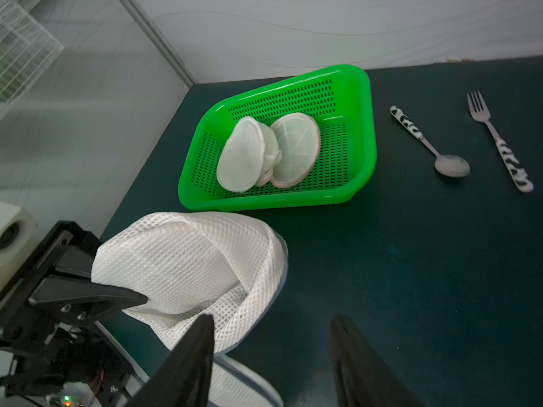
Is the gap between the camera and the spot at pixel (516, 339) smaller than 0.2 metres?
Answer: No
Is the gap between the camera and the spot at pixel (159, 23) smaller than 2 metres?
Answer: Yes
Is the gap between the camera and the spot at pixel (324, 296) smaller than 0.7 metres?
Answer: Yes
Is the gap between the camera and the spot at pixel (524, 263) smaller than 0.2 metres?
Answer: No
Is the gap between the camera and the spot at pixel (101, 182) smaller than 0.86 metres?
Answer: Yes
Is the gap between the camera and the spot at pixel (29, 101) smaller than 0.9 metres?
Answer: Yes
